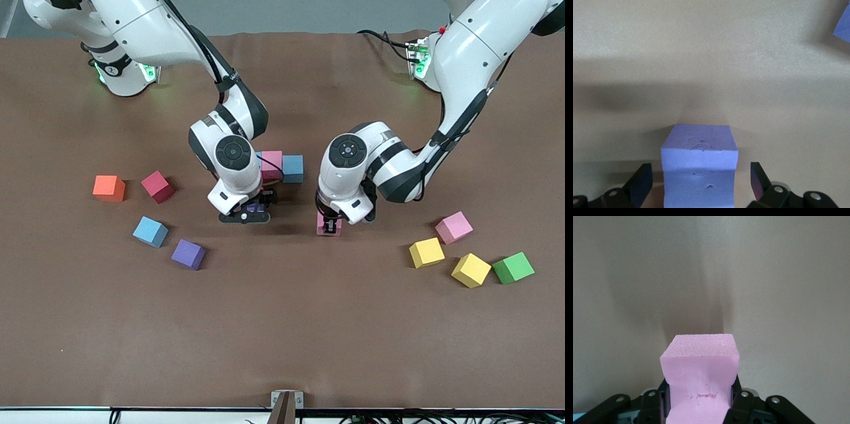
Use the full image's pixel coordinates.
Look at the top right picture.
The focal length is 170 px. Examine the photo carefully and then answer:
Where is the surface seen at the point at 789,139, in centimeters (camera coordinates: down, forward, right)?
(3.9, 18.9, 8.7)

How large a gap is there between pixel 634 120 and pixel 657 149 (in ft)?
0.134

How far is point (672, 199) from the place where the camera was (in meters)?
0.129

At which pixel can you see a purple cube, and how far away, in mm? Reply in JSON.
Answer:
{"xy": [699, 167], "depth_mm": 125}

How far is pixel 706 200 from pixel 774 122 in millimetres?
108

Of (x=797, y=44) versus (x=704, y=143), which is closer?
(x=704, y=143)

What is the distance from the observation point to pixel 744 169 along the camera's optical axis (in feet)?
0.643

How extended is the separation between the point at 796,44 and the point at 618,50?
0.594 ft

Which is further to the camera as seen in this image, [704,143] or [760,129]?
[760,129]

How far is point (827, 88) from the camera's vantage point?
0.178 metres

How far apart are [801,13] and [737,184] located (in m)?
0.198

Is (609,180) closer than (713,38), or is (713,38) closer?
(713,38)

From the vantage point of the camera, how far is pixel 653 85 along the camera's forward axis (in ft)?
0.574

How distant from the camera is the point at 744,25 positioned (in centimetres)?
16.6

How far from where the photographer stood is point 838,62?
17.3 centimetres

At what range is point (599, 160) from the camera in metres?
0.191

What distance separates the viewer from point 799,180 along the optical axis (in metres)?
0.200

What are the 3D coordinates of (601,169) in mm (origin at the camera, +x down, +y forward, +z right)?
(75, 193, -129)
